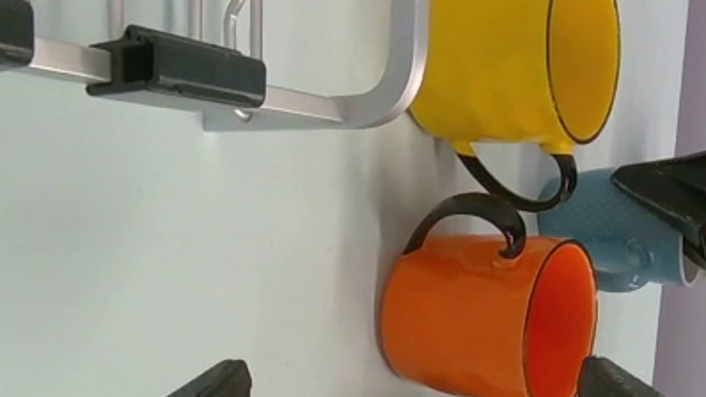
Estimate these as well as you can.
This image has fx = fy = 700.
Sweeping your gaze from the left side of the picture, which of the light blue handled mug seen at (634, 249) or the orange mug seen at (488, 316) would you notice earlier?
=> The orange mug
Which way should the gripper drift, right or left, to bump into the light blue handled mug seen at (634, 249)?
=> Right
